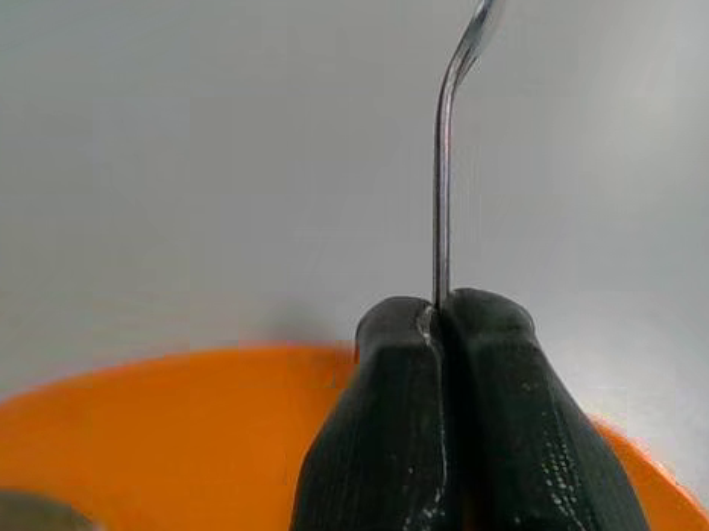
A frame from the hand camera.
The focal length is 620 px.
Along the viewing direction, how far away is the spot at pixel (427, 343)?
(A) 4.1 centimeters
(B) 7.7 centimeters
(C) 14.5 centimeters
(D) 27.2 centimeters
B

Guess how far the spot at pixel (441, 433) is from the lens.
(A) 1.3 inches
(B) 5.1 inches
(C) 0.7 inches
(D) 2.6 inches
D

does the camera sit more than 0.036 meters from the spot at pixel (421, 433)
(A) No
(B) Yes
B

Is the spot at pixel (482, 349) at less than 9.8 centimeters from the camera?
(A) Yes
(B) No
A

